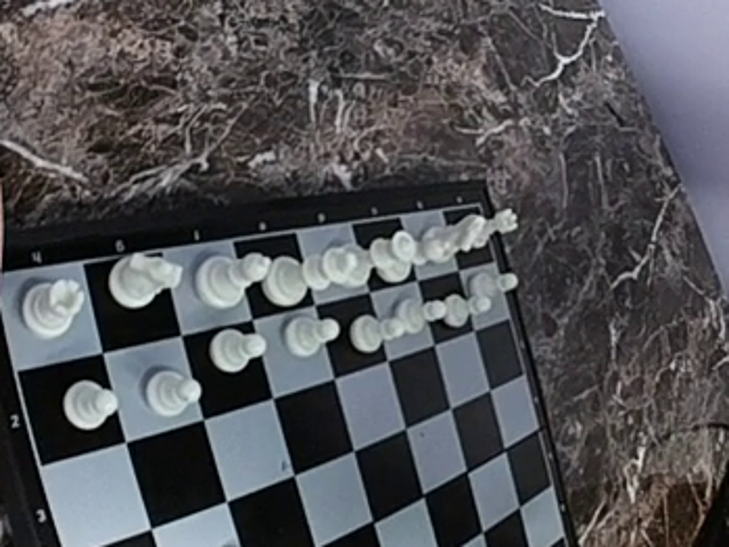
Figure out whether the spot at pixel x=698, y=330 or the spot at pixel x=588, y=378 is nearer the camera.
The spot at pixel x=588, y=378
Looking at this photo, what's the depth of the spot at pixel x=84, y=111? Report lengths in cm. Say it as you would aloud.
Twenty-six centimetres
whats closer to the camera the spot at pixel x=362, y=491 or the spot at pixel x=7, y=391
The spot at pixel x=7, y=391
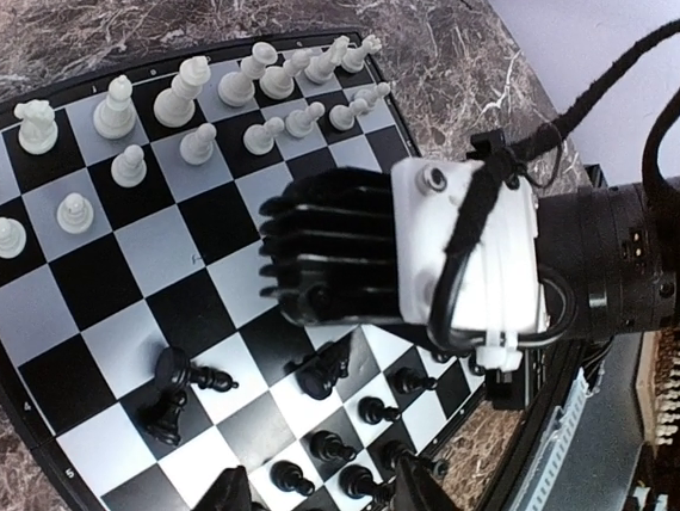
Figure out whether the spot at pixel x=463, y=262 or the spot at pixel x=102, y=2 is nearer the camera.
The spot at pixel x=463, y=262
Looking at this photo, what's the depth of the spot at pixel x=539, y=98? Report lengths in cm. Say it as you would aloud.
Forty-seven centimetres
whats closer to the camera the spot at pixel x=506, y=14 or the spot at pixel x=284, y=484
The spot at pixel x=284, y=484
